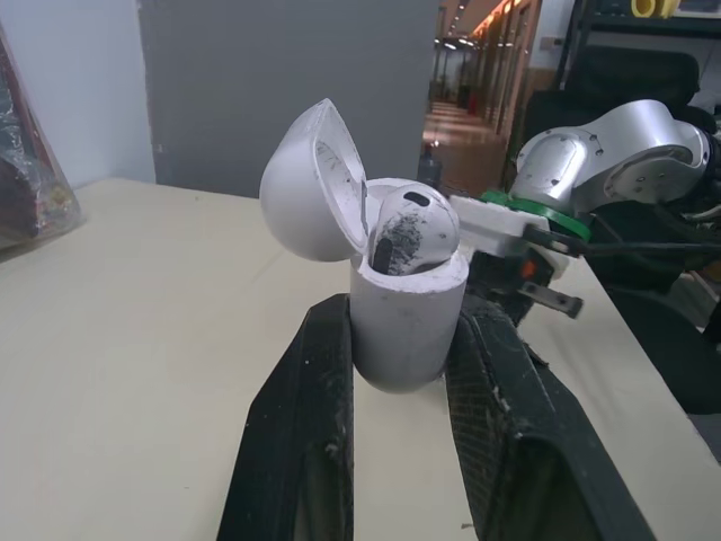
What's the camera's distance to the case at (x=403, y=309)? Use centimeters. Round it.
7

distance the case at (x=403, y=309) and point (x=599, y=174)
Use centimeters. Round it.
28

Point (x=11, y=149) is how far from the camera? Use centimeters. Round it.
48

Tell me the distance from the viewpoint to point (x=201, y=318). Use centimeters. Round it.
38

